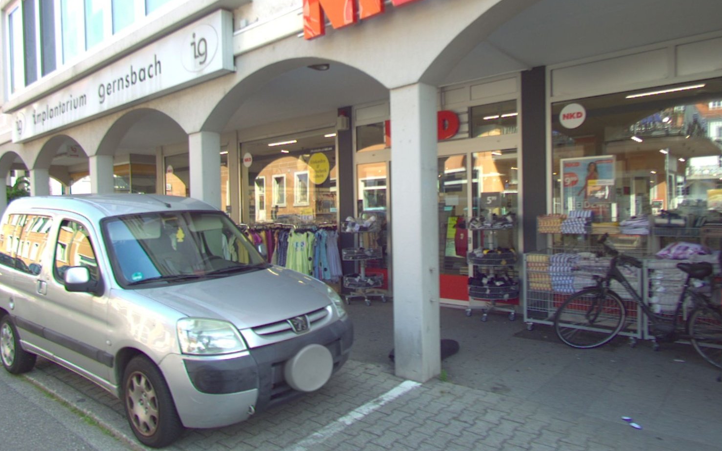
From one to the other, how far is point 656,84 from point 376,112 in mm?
4026

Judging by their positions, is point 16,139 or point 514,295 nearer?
point 514,295

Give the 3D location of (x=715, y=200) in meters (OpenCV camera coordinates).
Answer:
(3.76, -0.26, 5.37)

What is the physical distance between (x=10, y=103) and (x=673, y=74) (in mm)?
11981

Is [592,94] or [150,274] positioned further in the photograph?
[592,94]

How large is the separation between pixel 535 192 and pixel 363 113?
3258 mm

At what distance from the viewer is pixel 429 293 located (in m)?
7.69

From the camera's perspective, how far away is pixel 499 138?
22.3 feet

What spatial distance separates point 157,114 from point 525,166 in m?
6.37

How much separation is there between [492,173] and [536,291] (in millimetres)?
15512

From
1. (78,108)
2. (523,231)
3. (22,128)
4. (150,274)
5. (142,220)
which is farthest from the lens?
(22,128)

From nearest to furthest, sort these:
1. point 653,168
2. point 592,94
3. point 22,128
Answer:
1. point 653,168
2. point 592,94
3. point 22,128

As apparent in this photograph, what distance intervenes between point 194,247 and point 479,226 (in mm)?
6904

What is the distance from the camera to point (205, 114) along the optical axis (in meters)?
5.98

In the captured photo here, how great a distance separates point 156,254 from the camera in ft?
18.2

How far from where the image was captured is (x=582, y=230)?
5797mm

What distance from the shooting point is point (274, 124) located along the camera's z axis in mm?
9729

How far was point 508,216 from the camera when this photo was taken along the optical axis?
6.38 m

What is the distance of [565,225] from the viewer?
5.93 metres

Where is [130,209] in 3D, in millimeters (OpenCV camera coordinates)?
(-1924, -129, 3974)

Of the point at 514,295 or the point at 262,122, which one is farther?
the point at 262,122

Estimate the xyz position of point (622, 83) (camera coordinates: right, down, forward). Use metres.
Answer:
(3.06, -1.63, 5.86)

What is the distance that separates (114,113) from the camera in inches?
299
